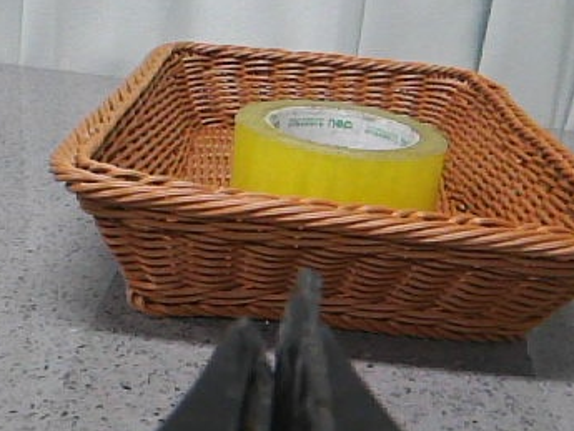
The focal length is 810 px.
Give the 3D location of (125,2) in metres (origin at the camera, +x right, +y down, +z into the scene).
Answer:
(-0.151, -0.200, 0.763)

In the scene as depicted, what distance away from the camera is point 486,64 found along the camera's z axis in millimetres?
769

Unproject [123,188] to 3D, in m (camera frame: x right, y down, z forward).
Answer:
(-0.059, -0.010, 0.297)

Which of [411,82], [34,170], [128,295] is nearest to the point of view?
[128,295]

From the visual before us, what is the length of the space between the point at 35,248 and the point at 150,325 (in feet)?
0.308

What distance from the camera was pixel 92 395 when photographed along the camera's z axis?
0.291 meters

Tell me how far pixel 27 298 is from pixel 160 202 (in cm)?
9.5

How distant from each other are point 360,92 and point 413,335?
0.987ft

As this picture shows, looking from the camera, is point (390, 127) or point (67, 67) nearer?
point (390, 127)

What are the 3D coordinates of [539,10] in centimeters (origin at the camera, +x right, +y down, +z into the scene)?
(23.3, -18.9, 75.1)

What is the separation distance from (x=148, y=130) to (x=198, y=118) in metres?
0.138

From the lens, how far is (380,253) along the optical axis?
309 millimetres

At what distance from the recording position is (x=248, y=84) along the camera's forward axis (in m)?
0.613

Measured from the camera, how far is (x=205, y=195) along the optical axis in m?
0.298

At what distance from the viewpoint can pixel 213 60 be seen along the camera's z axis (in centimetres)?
61.0

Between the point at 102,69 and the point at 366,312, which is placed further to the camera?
the point at 102,69

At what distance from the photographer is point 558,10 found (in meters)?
0.753

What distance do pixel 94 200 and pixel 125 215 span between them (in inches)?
0.51

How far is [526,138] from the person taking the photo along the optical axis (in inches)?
18.23

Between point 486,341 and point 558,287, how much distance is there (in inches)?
2.01

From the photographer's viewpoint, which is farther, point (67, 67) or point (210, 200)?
point (67, 67)

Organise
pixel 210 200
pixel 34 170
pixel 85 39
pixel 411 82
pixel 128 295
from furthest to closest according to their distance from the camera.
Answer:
pixel 85 39, pixel 411 82, pixel 34 170, pixel 128 295, pixel 210 200

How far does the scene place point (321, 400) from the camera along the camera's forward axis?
89 millimetres
